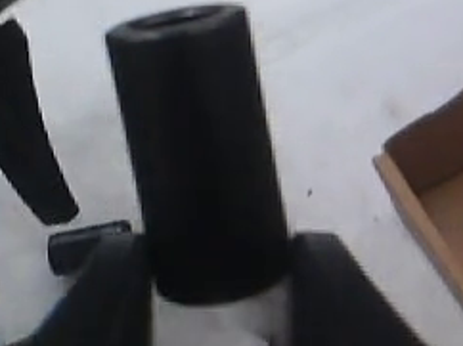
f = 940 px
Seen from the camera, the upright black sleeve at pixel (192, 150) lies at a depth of eleven centimetres.
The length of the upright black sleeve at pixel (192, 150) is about four centimetres.
